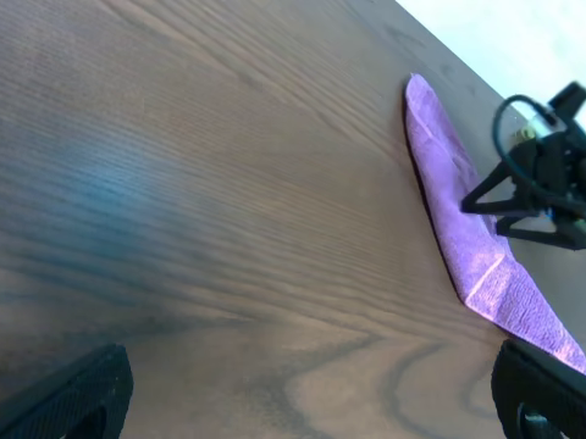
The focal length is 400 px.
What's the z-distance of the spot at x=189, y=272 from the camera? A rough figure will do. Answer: Seen from the camera, the spot at x=189, y=272 lies at a depth of 8 inches.
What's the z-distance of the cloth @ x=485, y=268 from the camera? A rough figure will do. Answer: Seen from the camera, the cloth @ x=485, y=268 lies at a depth of 15 inches.
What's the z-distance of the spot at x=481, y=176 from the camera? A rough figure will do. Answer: Seen from the camera, the spot at x=481, y=176 lies at a depth of 21 inches.
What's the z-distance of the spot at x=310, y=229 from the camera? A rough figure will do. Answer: Seen from the camera, the spot at x=310, y=229 lies at a depth of 11 inches.
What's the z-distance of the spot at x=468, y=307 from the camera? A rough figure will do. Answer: Seen from the camera, the spot at x=468, y=307 lies at a depth of 15 inches.
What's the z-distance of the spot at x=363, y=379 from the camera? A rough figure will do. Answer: Seen from the camera, the spot at x=363, y=379 lies at a depth of 10 inches.
